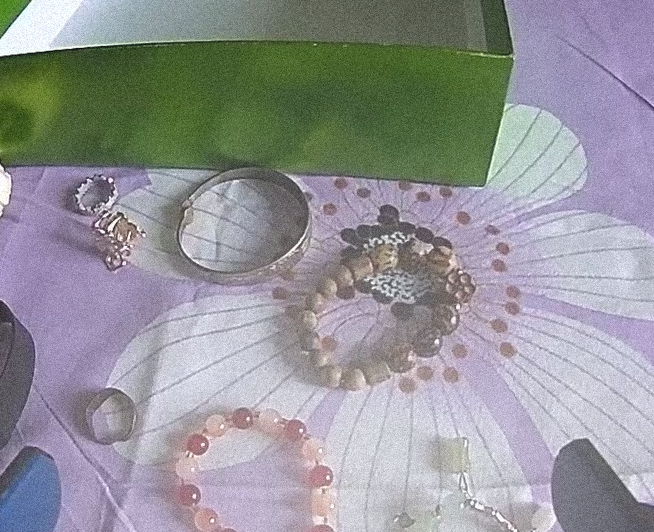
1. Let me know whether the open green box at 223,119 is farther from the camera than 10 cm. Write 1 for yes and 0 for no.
1
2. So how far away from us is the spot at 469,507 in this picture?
18 cm.
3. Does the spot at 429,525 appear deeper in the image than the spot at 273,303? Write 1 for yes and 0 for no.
0
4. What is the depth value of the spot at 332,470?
19 cm.
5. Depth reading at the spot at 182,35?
33 cm.
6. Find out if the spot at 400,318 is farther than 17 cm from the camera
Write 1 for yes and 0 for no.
1
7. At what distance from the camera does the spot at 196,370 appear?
22 cm.
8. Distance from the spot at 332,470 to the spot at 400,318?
6 cm.
